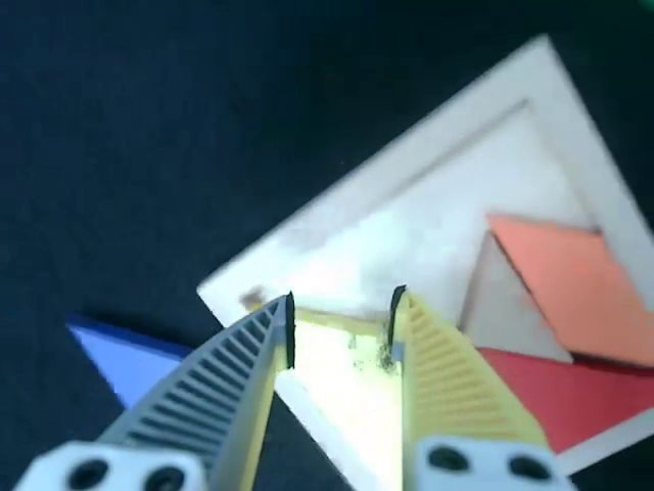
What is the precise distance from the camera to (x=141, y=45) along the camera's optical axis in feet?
0.41

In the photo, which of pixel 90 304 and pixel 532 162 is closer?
pixel 532 162

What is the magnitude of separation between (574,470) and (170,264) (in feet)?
0.48

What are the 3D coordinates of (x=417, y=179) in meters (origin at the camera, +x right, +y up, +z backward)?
(0.028, 0.017, -0.130)

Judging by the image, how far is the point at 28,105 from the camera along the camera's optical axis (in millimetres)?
134

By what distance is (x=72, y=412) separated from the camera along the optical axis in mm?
165

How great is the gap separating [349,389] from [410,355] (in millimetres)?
54

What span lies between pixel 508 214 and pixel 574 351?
0.05m

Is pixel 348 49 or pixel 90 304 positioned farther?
pixel 90 304

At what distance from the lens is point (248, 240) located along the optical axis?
141mm

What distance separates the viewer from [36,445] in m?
0.17

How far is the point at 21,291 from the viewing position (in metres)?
0.15

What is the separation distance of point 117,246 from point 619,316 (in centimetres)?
15.2

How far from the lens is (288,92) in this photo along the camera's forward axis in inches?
5.05

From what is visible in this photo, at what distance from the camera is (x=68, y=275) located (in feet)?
0.49

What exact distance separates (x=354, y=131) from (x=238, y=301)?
2.43 inches

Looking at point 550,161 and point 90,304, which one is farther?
point 90,304

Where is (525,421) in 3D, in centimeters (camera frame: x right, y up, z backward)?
(3.6, -3.2, -8.1)

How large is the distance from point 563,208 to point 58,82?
14.5 centimetres

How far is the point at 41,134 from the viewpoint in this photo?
0.14 meters

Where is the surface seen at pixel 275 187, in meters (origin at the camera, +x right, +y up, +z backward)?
(-0.012, 0.015, -0.136)
